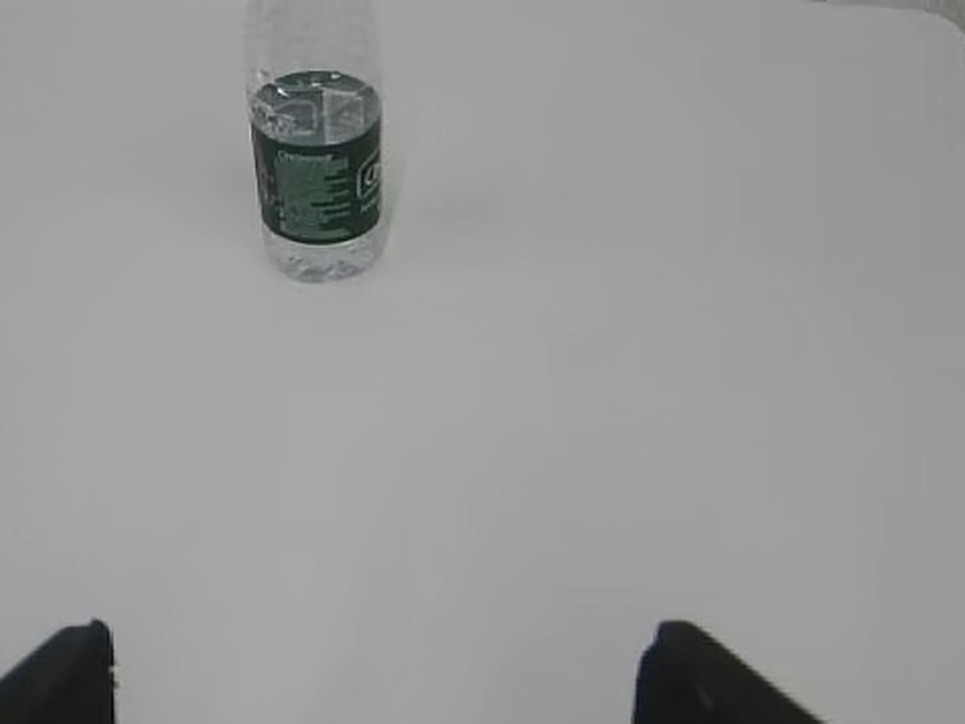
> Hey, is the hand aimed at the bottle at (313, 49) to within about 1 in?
no
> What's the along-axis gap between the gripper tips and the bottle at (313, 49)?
Still 33.9 cm.
